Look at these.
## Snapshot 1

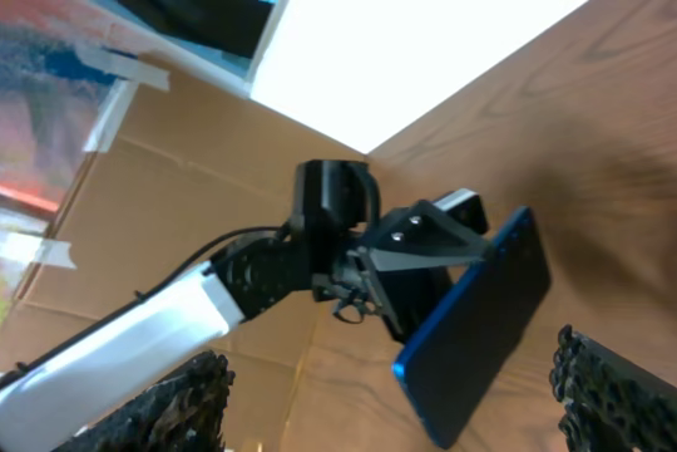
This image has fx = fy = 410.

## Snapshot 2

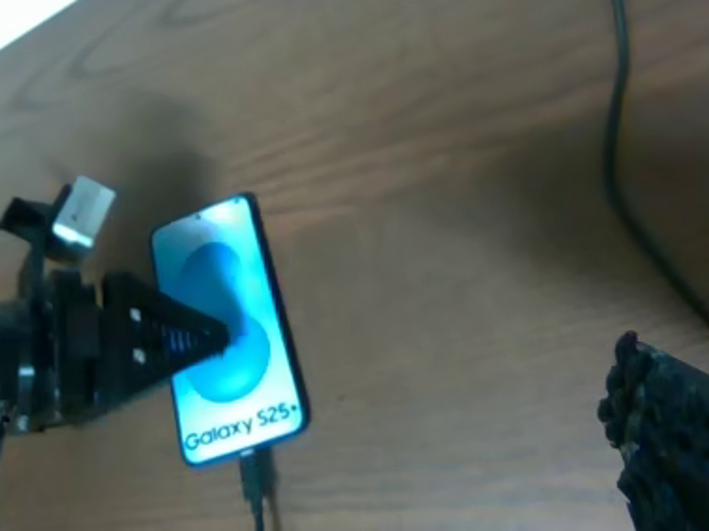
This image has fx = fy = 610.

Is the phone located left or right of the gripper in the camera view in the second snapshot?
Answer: left
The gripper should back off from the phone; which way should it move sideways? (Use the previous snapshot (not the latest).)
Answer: left
